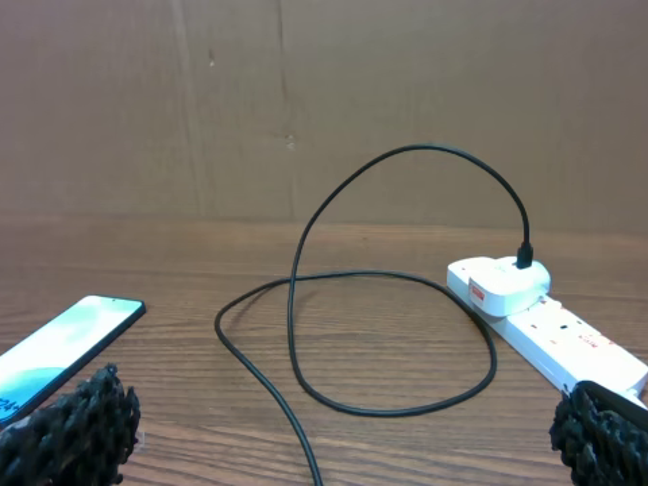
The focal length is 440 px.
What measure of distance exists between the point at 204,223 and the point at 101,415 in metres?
0.606

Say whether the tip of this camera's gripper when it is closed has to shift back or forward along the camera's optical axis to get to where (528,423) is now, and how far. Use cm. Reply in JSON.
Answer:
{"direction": "forward", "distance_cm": 21.1}

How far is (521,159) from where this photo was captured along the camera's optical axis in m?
0.562

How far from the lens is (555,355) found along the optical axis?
330mm

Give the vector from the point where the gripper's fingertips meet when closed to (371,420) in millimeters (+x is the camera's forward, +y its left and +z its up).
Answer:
(224, -29, -96)

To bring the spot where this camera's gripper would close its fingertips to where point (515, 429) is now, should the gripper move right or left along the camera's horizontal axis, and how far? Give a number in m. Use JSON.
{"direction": "right", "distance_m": 0.129}

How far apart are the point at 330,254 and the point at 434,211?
0.557 feet

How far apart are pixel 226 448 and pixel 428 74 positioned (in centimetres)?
47.1

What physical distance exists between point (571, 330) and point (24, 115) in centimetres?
77.3

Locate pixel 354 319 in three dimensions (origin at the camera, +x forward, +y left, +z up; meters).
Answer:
(0.433, -0.031, -0.075)

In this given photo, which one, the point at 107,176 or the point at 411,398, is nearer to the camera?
the point at 411,398

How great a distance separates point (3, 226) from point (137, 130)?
10.25 inches

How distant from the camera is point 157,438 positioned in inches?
12.56

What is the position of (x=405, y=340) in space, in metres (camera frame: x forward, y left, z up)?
(0.397, -0.075, -0.090)

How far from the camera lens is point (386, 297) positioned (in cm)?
46.4

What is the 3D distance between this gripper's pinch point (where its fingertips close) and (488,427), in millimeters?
257

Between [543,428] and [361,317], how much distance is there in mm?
189

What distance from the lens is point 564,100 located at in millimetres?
522

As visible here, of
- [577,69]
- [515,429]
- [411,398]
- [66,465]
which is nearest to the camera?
[66,465]

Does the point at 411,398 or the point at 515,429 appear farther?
the point at 411,398

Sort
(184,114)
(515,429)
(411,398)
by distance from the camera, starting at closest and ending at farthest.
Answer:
(515,429) → (411,398) → (184,114)

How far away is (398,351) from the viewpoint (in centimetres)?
38.4

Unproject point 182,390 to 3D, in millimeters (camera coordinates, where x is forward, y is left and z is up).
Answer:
(360, 112, -119)

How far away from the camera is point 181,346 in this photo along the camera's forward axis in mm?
410

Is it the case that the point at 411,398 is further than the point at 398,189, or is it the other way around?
the point at 398,189

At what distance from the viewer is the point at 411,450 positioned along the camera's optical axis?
294 mm

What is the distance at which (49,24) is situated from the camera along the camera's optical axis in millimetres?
613
